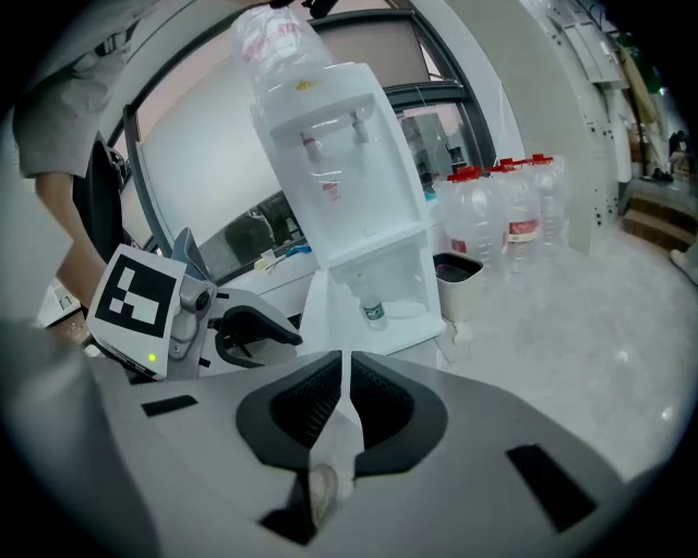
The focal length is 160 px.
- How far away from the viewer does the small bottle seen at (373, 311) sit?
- roughly 0.532m
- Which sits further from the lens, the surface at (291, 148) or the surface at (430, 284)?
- the surface at (430, 284)
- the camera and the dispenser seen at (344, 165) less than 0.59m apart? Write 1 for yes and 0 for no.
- 1
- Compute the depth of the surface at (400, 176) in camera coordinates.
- roughly 0.340m
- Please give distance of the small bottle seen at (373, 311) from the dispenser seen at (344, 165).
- roughly 0.430m
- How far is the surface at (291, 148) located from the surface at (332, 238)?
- roughly 0.228m
